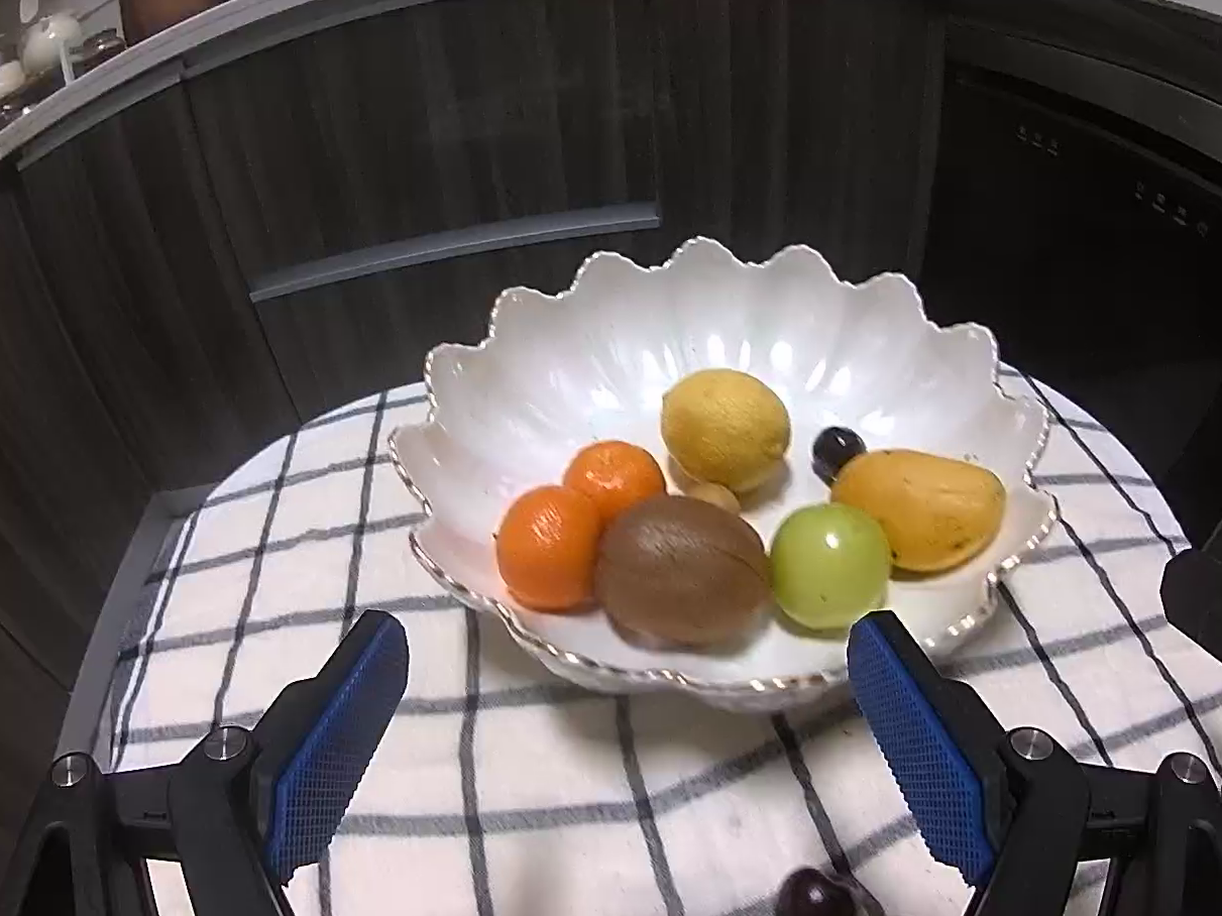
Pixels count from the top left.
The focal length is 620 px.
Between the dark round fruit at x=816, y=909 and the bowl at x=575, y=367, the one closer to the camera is the dark round fruit.
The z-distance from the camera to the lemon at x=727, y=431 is 26 centimetres.
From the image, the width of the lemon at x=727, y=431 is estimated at 6 centimetres.
